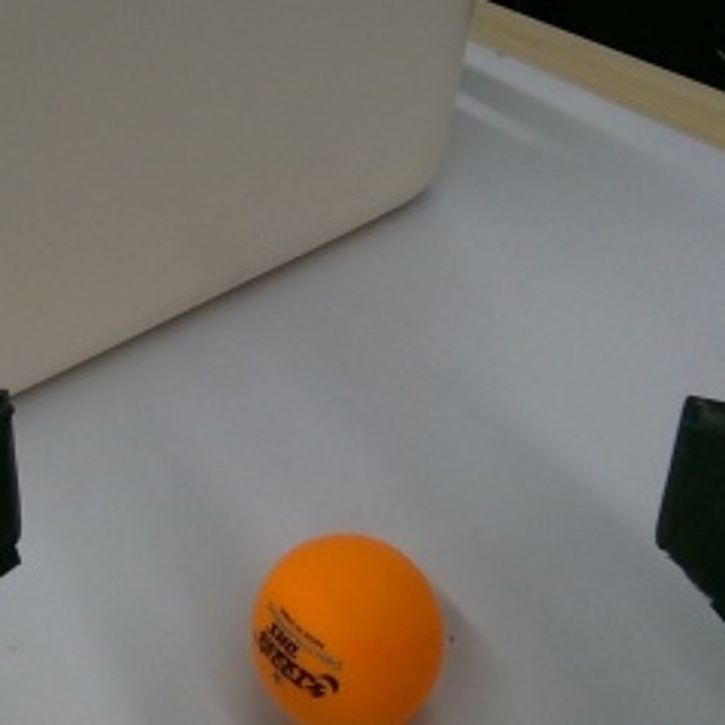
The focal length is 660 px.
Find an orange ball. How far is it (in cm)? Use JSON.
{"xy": [348, 629], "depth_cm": 12.3}
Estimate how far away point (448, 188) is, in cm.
27.6
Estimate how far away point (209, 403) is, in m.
0.207
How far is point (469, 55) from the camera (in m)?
0.356
